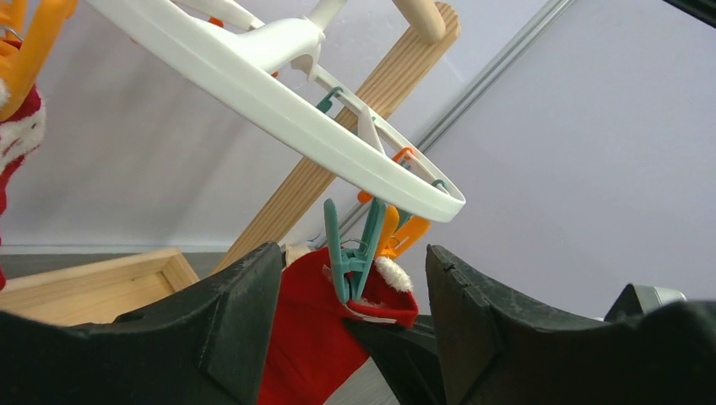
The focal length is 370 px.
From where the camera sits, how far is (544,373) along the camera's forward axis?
0.057 m

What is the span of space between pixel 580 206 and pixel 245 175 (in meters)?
0.661

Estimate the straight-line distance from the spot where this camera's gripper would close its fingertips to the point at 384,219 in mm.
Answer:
37

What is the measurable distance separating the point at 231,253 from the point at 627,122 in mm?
760

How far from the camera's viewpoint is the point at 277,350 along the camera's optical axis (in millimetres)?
233

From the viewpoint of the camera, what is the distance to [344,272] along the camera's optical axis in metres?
0.187

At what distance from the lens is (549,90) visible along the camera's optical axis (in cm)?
78.3

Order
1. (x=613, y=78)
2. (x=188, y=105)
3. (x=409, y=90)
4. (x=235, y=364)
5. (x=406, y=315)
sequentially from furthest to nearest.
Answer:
(x=613, y=78) > (x=188, y=105) > (x=409, y=90) > (x=406, y=315) > (x=235, y=364)

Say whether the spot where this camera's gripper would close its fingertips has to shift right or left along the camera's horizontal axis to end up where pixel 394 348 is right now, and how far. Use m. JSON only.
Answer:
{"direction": "right", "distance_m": 0.025}

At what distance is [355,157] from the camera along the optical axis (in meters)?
0.138

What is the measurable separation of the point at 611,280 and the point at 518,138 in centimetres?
34.0

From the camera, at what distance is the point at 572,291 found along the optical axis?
0.722 metres

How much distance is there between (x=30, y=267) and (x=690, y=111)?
1.083 meters

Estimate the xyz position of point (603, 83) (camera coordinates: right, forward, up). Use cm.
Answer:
(49.4, 72.6, 24.3)

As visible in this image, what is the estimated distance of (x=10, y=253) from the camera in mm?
491

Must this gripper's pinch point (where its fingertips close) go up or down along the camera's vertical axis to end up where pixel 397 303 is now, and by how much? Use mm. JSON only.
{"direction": "down", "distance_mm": 39}

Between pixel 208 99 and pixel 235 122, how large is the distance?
6.4 centimetres

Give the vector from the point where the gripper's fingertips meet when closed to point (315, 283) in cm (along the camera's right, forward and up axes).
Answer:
(-2.3, 6.7, -2.9)

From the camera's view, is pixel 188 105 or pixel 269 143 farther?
pixel 269 143

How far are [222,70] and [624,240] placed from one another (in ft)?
2.619

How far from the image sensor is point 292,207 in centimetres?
47.2

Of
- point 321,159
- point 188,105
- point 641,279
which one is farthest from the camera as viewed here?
point 641,279

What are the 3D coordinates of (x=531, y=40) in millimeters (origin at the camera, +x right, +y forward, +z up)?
(384, 798, 362)

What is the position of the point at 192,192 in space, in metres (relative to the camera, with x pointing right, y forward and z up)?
(-0.286, 0.628, 0.021)

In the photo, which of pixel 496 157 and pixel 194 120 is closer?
pixel 194 120

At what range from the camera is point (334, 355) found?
227mm
